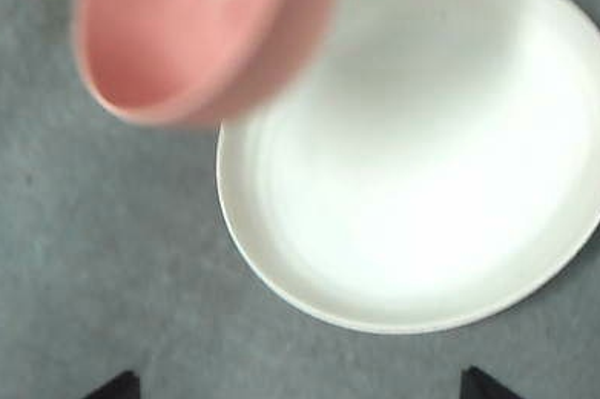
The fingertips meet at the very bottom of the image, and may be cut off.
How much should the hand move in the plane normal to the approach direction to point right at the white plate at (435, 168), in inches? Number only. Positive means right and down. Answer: 2.7, 1.1
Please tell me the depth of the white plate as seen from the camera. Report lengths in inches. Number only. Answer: 13.9
